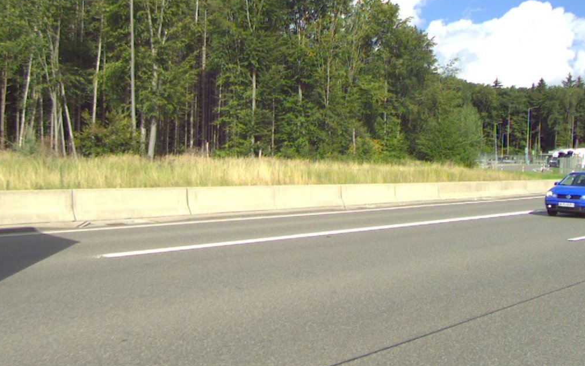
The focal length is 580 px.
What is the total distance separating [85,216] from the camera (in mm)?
13965

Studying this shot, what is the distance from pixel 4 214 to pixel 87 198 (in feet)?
6.87

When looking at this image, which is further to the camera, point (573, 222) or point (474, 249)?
point (573, 222)

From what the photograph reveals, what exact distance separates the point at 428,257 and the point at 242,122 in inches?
1938

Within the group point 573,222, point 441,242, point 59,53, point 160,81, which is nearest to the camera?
point 441,242

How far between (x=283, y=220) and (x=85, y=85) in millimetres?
46803

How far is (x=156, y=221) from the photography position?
14.8 meters

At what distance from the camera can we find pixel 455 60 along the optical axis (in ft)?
249

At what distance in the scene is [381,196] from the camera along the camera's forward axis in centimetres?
2321

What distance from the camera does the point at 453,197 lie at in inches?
1041

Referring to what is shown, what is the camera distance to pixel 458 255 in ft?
32.7

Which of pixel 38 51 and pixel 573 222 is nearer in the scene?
pixel 573 222

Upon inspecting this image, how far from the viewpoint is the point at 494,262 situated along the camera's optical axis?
9.35m

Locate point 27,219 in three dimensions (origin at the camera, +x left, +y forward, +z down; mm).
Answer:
(6163, 12935, 821)

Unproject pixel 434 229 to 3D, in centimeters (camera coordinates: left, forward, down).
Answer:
(-333, 1404, 105)

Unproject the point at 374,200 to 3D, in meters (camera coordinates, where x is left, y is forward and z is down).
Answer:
(-3.14, 22.67, 0.62)

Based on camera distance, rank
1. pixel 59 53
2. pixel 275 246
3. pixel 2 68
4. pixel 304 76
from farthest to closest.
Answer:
pixel 304 76, pixel 2 68, pixel 59 53, pixel 275 246

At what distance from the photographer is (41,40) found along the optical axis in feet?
162

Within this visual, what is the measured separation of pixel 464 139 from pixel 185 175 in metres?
57.2

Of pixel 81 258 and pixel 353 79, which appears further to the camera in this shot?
pixel 353 79

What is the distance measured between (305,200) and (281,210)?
76.4 inches

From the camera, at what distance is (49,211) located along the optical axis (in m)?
13.4

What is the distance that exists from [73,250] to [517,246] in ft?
26.5
